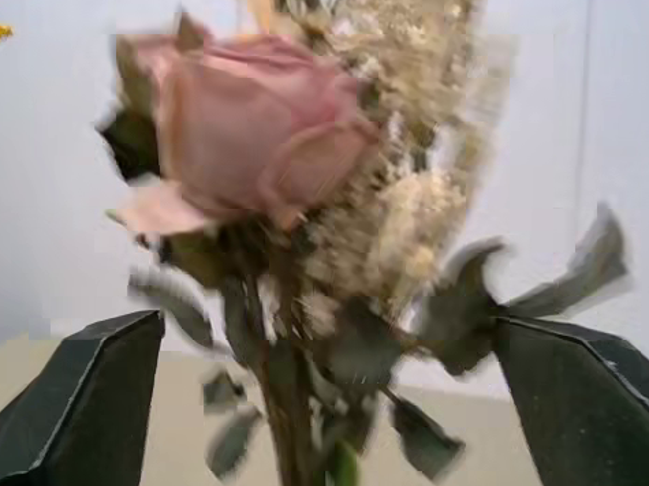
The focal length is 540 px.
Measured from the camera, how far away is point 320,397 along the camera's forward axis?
4.56 inches

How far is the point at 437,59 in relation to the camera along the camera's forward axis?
114 mm

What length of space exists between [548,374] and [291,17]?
0.10 metres

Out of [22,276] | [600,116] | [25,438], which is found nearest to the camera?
[25,438]

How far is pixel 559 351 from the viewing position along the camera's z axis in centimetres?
8.5

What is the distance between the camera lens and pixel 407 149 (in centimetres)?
11.0

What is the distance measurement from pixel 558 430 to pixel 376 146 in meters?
0.06

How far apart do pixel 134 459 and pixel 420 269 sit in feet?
0.20

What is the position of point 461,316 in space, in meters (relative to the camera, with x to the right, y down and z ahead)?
(0.028, 0.015, 0.111)

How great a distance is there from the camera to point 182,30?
0.432 feet

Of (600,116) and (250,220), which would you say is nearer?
(250,220)

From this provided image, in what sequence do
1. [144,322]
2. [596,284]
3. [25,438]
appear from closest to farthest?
[25,438] < [144,322] < [596,284]

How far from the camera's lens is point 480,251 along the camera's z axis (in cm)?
11.3

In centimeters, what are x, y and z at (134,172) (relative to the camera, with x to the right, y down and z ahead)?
(-4.7, -1.7, 13.0)

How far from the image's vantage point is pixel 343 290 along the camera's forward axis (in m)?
0.11

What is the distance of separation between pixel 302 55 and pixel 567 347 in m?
0.07

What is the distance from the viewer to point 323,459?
118 millimetres

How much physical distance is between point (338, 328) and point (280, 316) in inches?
0.56

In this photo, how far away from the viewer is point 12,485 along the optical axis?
0.05m

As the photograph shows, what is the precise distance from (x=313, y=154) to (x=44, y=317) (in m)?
0.87

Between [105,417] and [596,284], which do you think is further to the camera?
[596,284]

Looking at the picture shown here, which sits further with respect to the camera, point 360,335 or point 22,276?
point 22,276

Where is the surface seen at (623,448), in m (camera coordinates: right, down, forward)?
(0.039, 0.027, 0.071)
